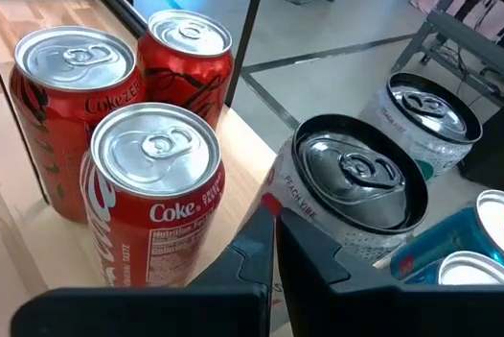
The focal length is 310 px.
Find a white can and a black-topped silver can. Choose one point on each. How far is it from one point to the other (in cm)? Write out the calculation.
White can: at (413, 109), depth: about 15.7 cm
Black-topped silver can: at (343, 177), depth: about 11.5 cm
Gap in the image plane: about 5.8 cm
Depth gap = 15.7 - 11.5 = 4.2 cm
Distance = sqrt(gap in the image plane^2 + depth gap^2) = sqrt(5.8^2 + 4.2^2) = 7.2 cm
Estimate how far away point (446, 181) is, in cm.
189.4
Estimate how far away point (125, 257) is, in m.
0.148
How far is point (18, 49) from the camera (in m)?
0.149
